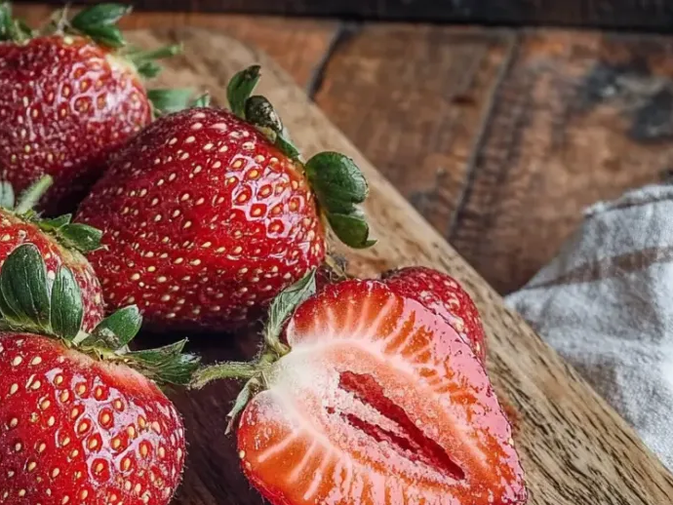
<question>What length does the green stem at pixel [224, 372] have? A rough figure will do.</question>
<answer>~0.01 meters.</answer>
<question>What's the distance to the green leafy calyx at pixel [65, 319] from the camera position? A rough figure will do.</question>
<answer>~0.31 meters.</answer>
